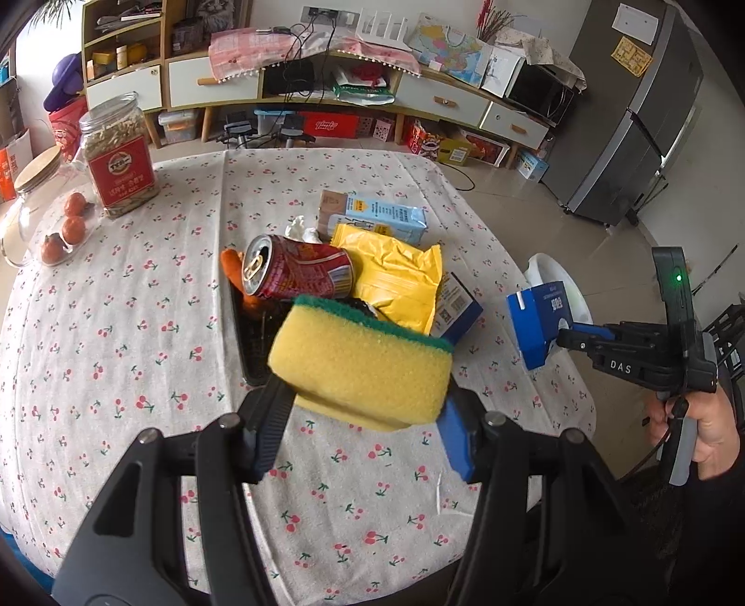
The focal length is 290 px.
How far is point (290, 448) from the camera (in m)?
0.191
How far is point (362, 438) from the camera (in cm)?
20.8
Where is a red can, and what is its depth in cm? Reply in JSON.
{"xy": [298, 273], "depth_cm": 21.0}
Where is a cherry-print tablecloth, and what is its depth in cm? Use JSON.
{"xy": [139, 336], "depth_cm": 20.4}
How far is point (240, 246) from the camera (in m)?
0.290
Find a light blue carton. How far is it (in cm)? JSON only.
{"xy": [382, 216], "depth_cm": 29.4}
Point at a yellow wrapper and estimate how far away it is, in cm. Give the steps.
Location: (396, 275)
Endpoints: (375, 311), (392, 237)
Size in the image = √((392 − 375)² + (311 − 237)²) = 76 px
Actual size ≈ 6.3 cm
Distance = focal length × actual size ÷ size in the image = 290 × 6.3 ÷ 76 = 24.0 cm
